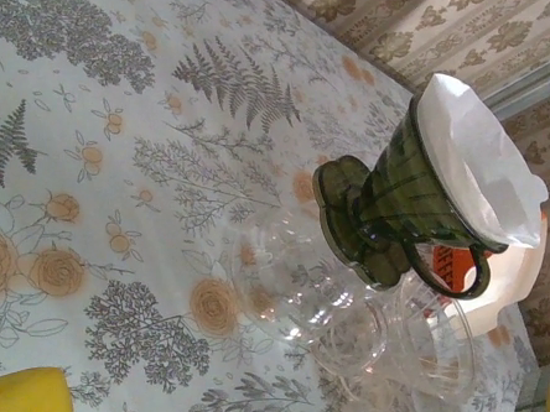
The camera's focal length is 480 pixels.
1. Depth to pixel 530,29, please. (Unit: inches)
29.4 in.
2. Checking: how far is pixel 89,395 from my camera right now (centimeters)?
25.5 cm.
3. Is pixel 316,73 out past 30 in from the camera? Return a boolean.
False
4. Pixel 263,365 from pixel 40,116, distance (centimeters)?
22.0 cm.
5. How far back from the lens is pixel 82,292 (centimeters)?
27.4 cm.
